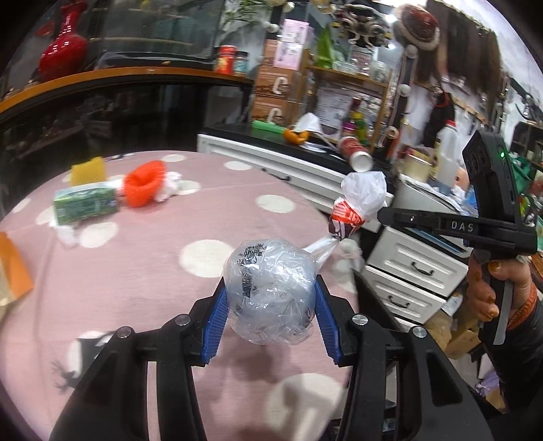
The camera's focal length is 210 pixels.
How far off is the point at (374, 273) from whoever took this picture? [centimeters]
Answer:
The point at (374, 273) sits about 71.4 cm away.
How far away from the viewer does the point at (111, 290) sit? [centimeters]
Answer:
17.2 cm, roughly.
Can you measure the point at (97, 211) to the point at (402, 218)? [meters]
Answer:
Roughly 0.412 m.
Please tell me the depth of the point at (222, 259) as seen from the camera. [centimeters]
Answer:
Close to 25.2 cm.
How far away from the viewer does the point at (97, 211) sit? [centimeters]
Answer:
Roughly 24.5 cm.
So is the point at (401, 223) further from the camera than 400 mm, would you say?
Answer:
no
